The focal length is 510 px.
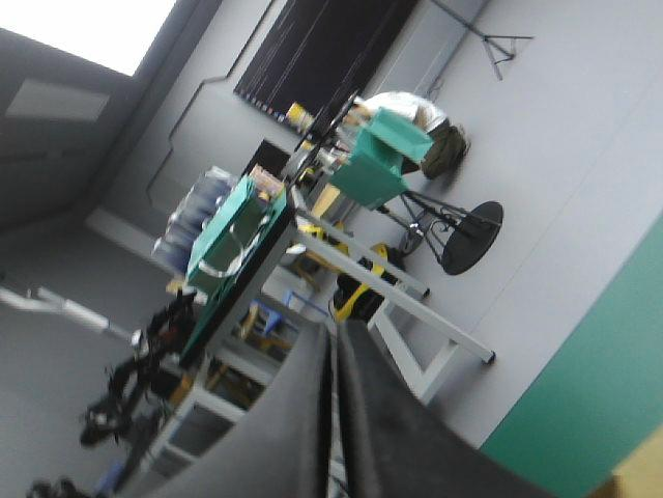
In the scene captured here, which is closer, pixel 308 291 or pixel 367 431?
pixel 367 431

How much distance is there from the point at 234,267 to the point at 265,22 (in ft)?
16.06

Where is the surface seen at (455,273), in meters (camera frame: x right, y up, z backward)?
(0.766, -0.299, -3.073)

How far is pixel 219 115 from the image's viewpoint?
6.46 m

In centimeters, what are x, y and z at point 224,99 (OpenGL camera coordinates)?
(-129.1, 156.0, -643.6)

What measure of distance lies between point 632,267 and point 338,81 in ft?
19.22

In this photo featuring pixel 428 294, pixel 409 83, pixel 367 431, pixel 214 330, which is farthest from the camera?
pixel 409 83

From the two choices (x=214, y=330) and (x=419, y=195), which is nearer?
(x=214, y=330)

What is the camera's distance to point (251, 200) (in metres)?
2.22

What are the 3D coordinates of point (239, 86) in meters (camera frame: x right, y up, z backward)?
(-1.074, 1.681, -6.304)

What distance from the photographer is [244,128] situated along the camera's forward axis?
6440mm

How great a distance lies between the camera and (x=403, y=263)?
13.214 feet

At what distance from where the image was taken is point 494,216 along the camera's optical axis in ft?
9.96

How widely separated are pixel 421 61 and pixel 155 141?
3.46m

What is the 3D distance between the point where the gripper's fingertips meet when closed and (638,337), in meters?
0.53

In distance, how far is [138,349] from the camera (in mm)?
2141

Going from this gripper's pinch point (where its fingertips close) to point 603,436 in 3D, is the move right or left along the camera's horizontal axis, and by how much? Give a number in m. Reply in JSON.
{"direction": "right", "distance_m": 0.266}

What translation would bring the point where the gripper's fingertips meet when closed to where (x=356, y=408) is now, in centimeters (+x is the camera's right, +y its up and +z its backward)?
(0.3, 0.1, 3.5)

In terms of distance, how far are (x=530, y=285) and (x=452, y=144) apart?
1.61 metres

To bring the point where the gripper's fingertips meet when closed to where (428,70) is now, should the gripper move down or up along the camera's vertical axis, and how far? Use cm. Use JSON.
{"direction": "up", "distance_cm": 181.1}

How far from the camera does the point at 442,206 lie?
3.48 m

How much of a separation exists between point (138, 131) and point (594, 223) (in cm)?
584.4

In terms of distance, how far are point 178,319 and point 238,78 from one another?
431.4 centimetres

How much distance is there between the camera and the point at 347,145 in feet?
10.58

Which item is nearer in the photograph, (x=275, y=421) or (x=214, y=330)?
(x=275, y=421)

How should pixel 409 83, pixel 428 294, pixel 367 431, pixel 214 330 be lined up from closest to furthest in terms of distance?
pixel 367 431 < pixel 214 330 < pixel 428 294 < pixel 409 83

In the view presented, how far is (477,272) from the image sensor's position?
283.8 cm
